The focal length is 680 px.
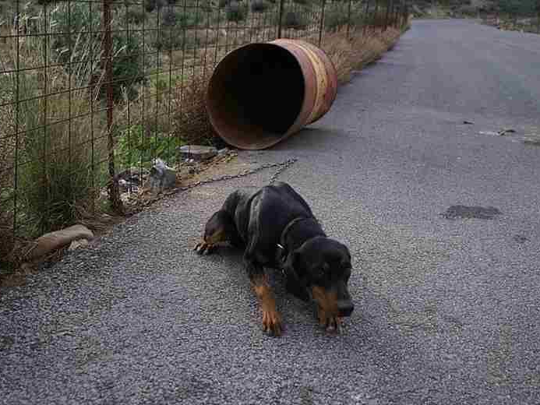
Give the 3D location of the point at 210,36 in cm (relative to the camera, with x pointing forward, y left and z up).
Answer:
(1859, 165, 457)

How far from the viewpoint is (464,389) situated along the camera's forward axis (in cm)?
327

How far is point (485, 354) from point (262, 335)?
1.19 m

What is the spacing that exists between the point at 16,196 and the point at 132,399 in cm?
197

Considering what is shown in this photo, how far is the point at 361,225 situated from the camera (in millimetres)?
5493

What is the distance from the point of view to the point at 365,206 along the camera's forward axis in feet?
19.8

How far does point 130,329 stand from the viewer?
363 centimetres

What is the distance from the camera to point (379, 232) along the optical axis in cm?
535

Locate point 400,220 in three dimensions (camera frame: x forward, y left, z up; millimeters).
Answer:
(5685, -1093, -154)

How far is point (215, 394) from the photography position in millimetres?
3107

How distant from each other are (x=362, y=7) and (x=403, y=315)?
79.0ft

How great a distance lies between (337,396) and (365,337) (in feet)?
2.02

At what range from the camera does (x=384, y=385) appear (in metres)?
3.27

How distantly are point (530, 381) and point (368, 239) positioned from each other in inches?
78.0

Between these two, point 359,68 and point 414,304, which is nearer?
point 414,304

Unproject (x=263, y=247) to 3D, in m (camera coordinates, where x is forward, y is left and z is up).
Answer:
(4.02, 0.04, -0.27)

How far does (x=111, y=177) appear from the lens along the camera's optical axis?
206 inches

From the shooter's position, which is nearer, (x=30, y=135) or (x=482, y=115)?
(x=30, y=135)

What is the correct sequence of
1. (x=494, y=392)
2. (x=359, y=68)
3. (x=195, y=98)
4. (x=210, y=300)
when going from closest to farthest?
(x=494, y=392) < (x=210, y=300) < (x=195, y=98) < (x=359, y=68)

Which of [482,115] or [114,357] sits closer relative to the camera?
[114,357]

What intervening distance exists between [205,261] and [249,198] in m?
0.57

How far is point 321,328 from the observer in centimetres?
375

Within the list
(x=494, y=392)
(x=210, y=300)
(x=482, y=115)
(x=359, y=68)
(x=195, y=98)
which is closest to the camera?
(x=494, y=392)
